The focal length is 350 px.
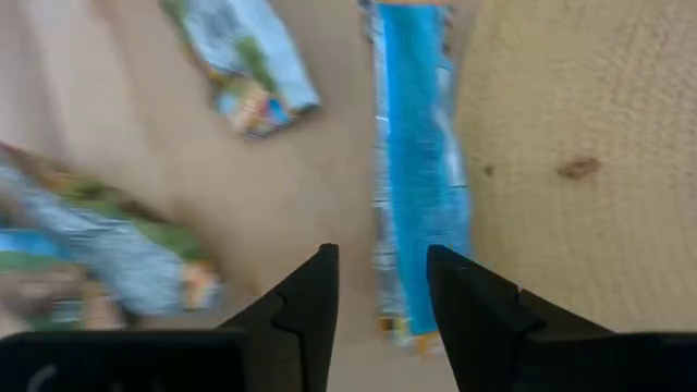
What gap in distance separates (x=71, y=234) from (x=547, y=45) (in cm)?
20.5

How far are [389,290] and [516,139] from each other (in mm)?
75

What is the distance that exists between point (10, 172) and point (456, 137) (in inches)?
7.25

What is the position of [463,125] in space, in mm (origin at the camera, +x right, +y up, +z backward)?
(44, 28, -136)

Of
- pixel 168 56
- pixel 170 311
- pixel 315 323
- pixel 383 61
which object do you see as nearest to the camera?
pixel 315 323

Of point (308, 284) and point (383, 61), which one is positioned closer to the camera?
point (308, 284)

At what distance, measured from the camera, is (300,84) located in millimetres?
142

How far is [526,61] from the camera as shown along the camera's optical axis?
132 millimetres

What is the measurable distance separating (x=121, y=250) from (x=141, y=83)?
8.0 centimetres

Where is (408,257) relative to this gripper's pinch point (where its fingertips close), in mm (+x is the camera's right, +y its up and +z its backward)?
(10, -2, -14)

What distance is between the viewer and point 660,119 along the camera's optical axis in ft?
0.406

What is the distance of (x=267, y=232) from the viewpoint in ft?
0.506

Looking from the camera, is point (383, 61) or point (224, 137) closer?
point (383, 61)

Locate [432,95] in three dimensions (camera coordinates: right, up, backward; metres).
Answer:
(0.029, 0.036, -0.125)

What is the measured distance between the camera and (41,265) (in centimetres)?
15.3

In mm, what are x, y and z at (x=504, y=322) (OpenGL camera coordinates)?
(28, -23, -64)

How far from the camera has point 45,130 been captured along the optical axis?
178mm

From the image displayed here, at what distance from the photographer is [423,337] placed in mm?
127

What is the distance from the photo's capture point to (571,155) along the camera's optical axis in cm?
12.9

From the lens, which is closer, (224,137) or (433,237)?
(433,237)

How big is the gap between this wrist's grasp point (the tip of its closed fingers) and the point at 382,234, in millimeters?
30

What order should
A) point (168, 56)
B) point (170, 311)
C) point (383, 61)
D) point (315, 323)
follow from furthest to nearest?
point (168, 56)
point (170, 311)
point (383, 61)
point (315, 323)

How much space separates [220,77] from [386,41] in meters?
0.073

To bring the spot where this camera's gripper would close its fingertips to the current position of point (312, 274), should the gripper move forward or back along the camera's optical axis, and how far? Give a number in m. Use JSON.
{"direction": "back", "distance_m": 0.028}

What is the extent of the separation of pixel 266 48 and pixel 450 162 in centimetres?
8.6

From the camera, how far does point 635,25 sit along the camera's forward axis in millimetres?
125

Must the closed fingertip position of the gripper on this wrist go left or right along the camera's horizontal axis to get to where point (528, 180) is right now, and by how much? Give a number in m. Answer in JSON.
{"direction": "right", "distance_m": 0.056}
